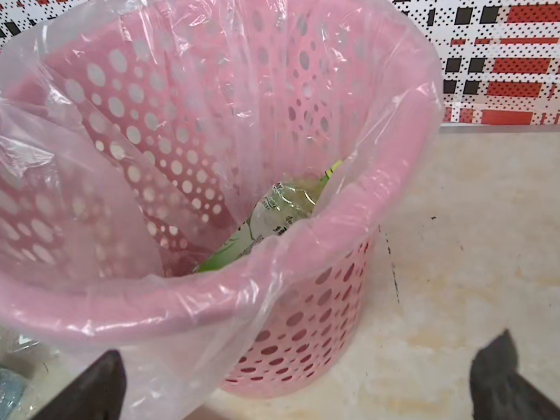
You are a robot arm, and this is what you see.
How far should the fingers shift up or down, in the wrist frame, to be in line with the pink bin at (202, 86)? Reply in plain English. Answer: 1.0cm up in the wrist view.
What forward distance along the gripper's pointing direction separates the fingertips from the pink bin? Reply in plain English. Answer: Close to 26.0cm.
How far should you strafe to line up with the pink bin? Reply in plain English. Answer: 8.4cm left, roughly.
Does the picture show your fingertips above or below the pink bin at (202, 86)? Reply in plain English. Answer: In the picture, the fingertips are below the pink bin at (202, 86).
